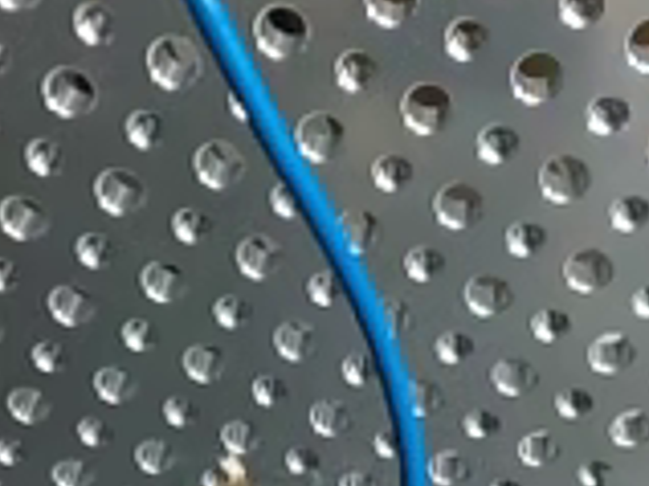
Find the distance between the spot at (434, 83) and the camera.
about 219 mm
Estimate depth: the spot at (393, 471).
about 263 mm
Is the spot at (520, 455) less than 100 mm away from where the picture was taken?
no
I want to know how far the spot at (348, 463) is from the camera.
about 263 mm
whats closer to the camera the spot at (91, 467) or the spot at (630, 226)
the spot at (630, 226)
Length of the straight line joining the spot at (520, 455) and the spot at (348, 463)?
about 37 mm
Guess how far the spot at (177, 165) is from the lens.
about 232 mm
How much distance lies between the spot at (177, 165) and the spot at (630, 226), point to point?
about 85 mm
